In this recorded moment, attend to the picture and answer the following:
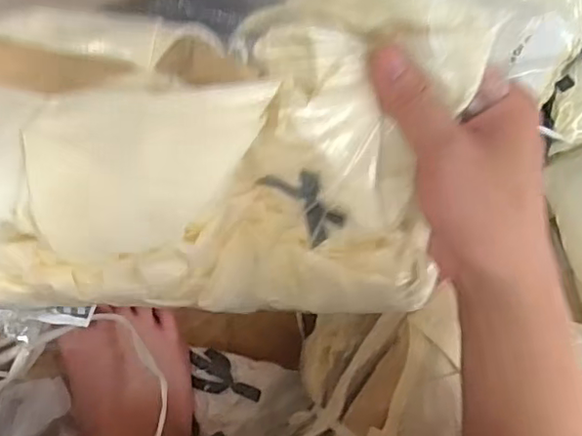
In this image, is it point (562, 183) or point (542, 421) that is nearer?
point (542, 421)

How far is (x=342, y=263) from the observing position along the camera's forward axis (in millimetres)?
316

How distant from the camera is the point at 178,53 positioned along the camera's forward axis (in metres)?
0.246

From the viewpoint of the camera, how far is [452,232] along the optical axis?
0.921 ft

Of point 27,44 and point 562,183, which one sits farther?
point 562,183

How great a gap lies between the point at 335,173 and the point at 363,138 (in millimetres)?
22

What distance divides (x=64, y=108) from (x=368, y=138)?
141 mm

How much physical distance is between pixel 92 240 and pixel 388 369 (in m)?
0.232

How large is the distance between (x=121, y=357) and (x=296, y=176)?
23.2 centimetres

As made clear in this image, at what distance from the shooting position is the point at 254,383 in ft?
1.579

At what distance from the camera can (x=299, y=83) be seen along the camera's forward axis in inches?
10.67

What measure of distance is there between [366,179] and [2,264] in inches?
6.99

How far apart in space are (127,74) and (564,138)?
1.343ft

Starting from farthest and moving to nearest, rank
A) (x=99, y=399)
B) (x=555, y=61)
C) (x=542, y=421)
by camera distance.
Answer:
(x=555, y=61) > (x=99, y=399) > (x=542, y=421)

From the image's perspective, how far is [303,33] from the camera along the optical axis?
10.56 inches

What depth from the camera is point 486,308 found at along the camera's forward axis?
295 millimetres

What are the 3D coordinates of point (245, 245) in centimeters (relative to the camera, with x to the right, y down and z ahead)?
(-2.6, 1.5, 32.6)

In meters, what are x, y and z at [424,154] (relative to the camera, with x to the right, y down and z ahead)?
(0.060, -0.029, 0.276)

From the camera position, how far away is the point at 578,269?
19.59 inches

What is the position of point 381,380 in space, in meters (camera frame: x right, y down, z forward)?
(0.059, 0.109, 0.408)

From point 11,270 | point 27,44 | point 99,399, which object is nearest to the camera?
point 27,44

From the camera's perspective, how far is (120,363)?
430 millimetres
